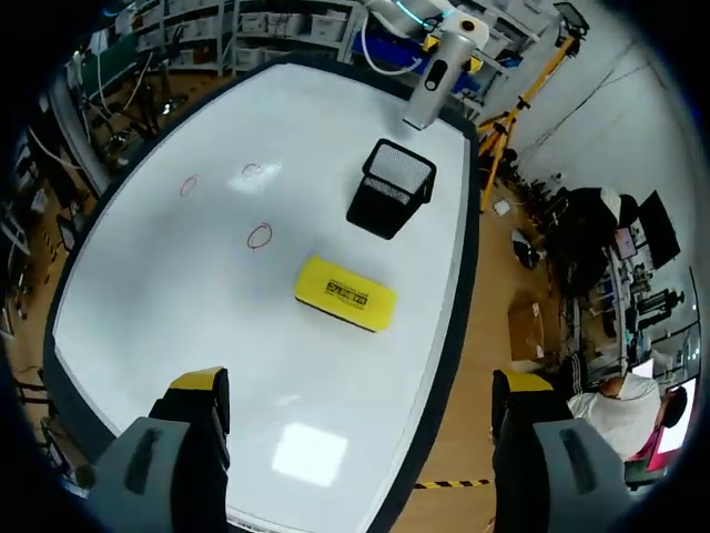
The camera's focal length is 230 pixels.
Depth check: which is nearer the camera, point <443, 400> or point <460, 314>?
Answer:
Point <443, 400>.
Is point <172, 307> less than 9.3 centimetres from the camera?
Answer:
No.
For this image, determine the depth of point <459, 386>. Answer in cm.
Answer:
~110.5 centimetres.
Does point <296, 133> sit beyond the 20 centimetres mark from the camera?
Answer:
Yes.
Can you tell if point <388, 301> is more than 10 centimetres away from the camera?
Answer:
Yes.
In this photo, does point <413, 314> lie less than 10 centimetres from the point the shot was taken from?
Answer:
No.
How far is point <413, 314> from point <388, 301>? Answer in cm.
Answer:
~5.0 centimetres.
